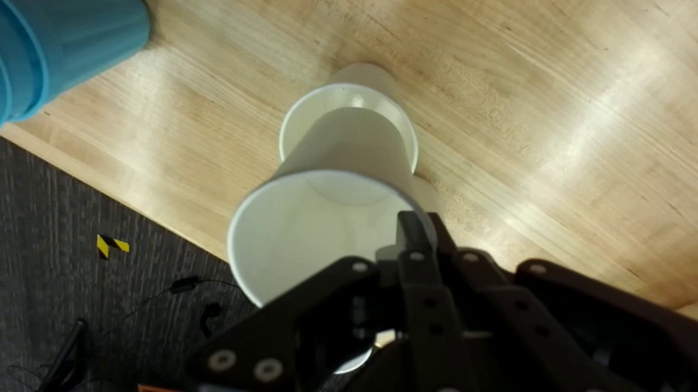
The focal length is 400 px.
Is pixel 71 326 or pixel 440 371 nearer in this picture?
pixel 440 371

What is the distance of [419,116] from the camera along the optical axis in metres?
0.298

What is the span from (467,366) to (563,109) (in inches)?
10.26

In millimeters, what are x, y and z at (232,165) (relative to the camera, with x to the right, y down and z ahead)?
(-101, -26, 346)

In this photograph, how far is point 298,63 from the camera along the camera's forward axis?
29.1 cm

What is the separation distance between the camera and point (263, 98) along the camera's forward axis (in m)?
0.309

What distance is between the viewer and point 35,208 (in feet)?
5.735

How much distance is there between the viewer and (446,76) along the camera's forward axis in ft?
0.922

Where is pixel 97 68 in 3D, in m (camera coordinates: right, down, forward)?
(-0.155, -0.079, 0.246)

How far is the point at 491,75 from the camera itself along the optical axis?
0.276 m

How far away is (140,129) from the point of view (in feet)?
1.118

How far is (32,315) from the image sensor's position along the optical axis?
2165 mm

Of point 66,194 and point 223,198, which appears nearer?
point 223,198

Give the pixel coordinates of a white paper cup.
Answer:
[305, 234]

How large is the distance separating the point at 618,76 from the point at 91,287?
2291mm

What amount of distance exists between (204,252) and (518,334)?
1.786 meters

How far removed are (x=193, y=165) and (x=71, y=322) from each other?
2347mm

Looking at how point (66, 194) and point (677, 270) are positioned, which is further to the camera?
point (66, 194)
